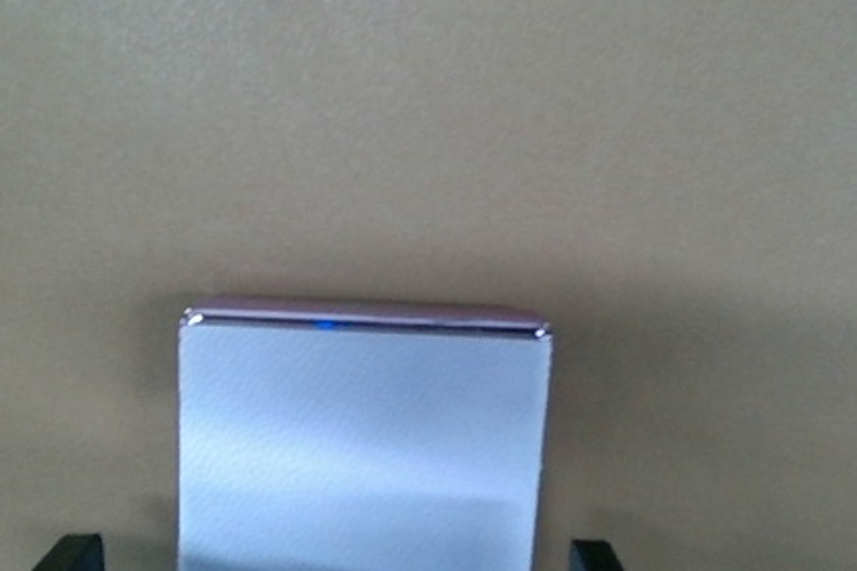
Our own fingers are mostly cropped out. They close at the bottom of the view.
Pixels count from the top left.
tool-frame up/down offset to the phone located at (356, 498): up: 16 mm
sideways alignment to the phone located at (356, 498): right: 3 mm
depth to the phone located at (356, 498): 155 mm
